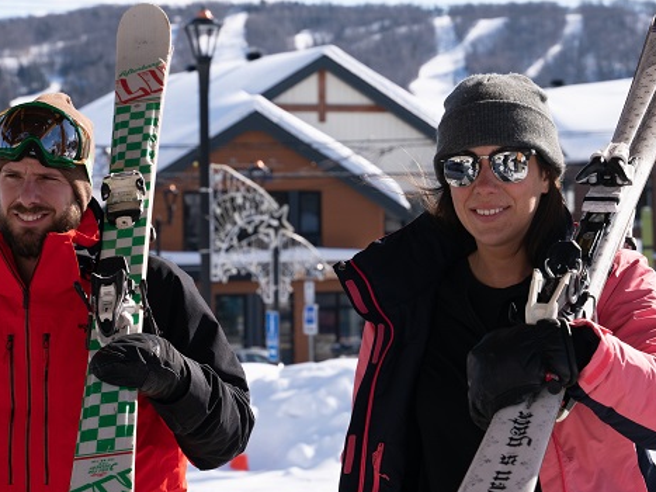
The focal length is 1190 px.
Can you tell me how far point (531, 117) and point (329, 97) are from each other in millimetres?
27471

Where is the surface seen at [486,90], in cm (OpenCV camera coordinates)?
(31, -31, 235)

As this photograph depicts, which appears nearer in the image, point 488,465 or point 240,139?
point 488,465

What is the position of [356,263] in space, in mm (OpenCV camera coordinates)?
(58, 36, 2445)

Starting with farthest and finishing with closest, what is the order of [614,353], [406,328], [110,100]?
1. [110,100]
2. [406,328]
3. [614,353]

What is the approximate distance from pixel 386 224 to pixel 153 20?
26147 mm

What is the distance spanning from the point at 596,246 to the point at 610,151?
20 centimetres

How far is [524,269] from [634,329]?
284 millimetres

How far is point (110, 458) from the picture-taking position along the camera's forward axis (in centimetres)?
246

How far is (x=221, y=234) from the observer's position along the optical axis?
2310cm

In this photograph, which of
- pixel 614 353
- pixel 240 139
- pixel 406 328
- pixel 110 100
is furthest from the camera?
pixel 110 100

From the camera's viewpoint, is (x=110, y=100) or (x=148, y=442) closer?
(x=148, y=442)

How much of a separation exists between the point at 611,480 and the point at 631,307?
32cm

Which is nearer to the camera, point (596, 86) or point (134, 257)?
point (134, 257)

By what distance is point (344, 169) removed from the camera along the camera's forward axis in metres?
26.8

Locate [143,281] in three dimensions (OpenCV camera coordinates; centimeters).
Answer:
(-41, 8, 267)

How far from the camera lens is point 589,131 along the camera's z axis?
1204 inches

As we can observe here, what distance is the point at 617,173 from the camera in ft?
7.43

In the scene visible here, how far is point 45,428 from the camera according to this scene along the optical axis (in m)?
2.53

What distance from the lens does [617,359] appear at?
1.95 metres

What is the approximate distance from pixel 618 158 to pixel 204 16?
1007 centimetres

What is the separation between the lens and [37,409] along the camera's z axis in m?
2.53

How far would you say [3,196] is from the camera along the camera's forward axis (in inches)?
107
